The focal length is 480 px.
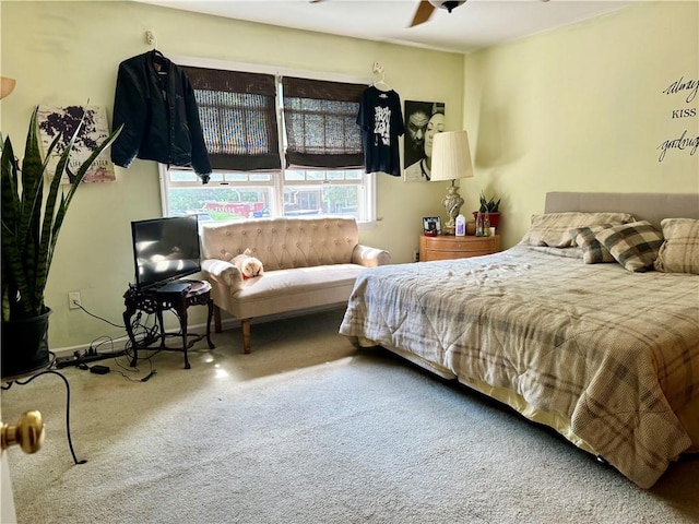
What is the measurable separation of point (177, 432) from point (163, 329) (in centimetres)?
125

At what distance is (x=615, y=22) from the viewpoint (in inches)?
147

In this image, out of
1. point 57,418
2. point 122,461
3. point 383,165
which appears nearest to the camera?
point 122,461

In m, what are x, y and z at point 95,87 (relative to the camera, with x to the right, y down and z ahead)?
(-1.78, -1.22, 3.33)

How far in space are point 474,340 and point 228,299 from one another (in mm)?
1864

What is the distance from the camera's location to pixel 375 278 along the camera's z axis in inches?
124

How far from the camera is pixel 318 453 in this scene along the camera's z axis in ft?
7.04

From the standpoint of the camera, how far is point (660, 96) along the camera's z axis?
11.6 feet

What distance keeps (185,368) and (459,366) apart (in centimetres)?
182

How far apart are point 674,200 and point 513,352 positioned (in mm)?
2172

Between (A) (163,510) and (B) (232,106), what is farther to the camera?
(B) (232,106)

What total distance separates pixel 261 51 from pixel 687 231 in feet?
11.2

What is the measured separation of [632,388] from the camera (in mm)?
1792

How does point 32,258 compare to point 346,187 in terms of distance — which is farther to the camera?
point 346,187

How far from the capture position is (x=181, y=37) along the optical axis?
3.61 meters

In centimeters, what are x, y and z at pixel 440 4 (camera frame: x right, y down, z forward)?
(47, -133, 246)

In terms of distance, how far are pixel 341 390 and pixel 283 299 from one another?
37.4 inches

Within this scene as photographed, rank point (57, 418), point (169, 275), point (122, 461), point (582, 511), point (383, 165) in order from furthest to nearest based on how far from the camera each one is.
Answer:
1. point (383, 165)
2. point (169, 275)
3. point (57, 418)
4. point (122, 461)
5. point (582, 511)

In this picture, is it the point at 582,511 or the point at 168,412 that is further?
the point at 168,412

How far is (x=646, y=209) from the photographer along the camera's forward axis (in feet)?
11.7

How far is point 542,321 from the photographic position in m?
2.14

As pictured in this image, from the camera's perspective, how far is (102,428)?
241cm

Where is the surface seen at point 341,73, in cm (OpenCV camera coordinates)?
(-8, -173, 436)
